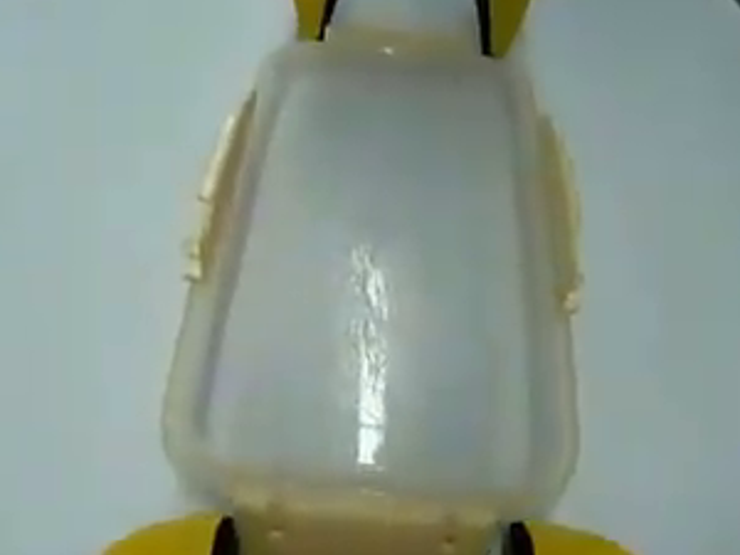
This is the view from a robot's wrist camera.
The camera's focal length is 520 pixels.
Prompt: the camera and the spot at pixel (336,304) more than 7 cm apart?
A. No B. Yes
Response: B. Yes

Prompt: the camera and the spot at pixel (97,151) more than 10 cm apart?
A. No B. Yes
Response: B. Yes

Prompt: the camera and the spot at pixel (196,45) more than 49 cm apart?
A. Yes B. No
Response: B. No

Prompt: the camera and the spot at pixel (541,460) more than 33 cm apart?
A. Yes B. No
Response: B. No

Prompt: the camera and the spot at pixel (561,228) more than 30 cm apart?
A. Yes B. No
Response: B. No

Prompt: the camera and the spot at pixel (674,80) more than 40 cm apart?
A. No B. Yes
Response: A. No

